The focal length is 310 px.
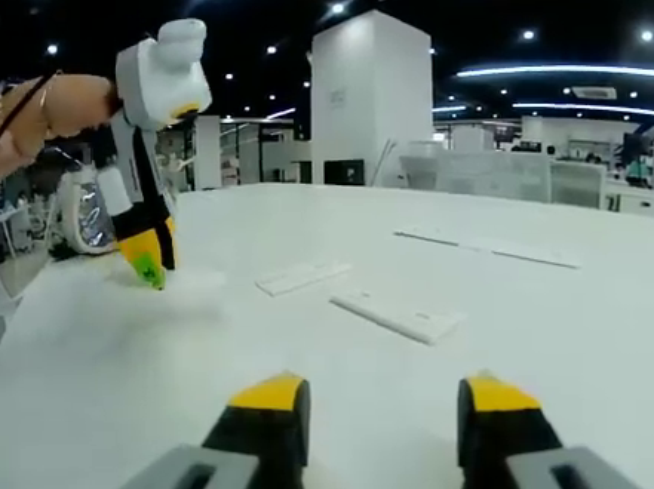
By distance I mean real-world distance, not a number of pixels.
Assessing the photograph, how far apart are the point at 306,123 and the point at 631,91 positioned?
6.06 m

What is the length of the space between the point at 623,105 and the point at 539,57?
2495 millimetres

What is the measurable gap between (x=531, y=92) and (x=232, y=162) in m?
5.71

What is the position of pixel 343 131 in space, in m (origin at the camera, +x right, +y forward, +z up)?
(0.146, 3.101, 1.177)

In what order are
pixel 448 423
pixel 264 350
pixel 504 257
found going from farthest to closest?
pixel 504 257 → pixel 264 350 → pixel 448 423

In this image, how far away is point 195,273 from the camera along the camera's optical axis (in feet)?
1.23

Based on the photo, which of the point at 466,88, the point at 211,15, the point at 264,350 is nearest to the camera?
the point at 264,350

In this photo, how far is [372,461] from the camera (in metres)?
0.11

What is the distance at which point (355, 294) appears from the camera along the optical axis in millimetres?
290

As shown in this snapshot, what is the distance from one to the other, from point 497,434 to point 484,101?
5.78 m

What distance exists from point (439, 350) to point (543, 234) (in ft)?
1.27

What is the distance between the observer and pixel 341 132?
3122 millimetres

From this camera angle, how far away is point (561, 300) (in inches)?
8.82

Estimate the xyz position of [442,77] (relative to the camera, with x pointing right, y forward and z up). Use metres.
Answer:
(1.870, 4.482, 2.845)

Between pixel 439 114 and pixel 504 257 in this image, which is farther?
pixel 439 114

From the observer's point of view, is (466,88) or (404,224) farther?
(466,88)

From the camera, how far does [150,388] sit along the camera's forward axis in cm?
16.3

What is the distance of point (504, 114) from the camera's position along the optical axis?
14.803 feet

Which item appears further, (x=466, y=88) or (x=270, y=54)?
(x=466, y=88)

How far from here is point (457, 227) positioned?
0.53 m

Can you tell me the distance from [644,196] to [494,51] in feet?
10.96

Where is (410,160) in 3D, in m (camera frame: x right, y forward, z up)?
(0.686, 2.492, 0.706)

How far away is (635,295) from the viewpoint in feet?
0.63
